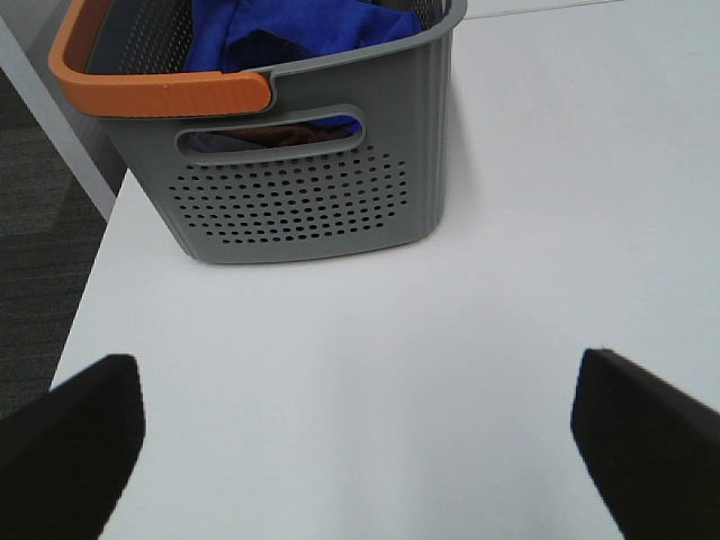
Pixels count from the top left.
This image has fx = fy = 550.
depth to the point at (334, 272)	18 inches.
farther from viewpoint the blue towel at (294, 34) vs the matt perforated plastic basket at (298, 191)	The blue towel.
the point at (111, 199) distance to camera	24 inches.
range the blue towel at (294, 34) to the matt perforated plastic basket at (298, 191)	6 inches.
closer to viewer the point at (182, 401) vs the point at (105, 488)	The point at (105, 488).
